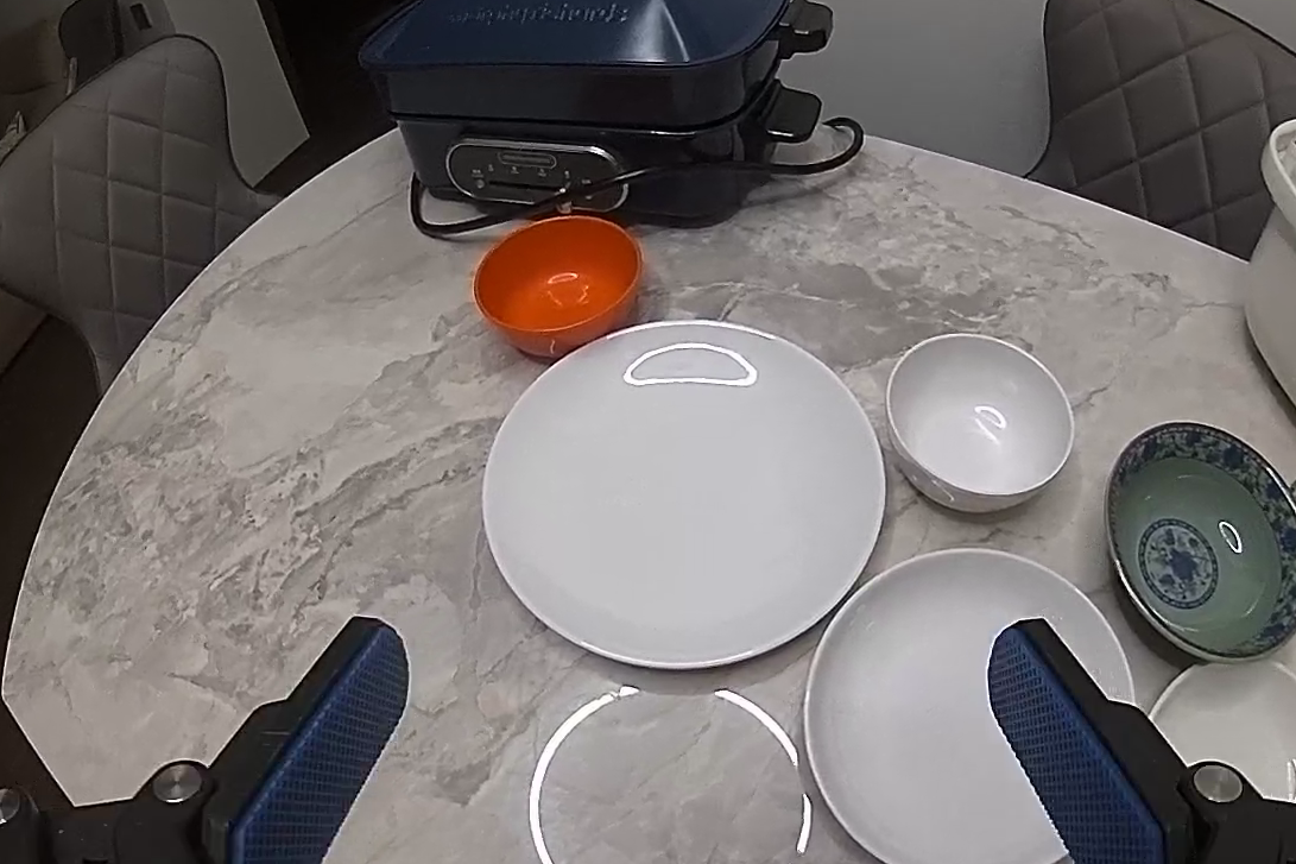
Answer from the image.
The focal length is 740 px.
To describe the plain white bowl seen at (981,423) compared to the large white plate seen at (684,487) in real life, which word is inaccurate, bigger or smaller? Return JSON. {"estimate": "bigger"}
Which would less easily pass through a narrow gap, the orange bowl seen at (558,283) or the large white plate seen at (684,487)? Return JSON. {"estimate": "the large white plate"}
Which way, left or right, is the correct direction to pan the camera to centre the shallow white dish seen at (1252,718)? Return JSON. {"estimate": "right"}
